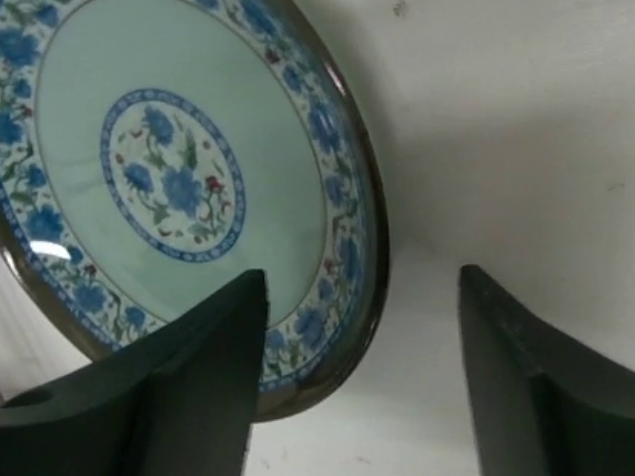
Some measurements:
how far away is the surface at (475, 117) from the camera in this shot Approx. 13.0 centimeters
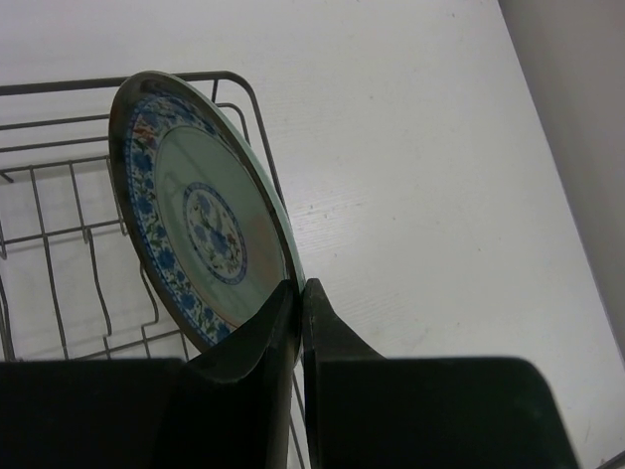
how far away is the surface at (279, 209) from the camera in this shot Approx. 13.9 centimeters
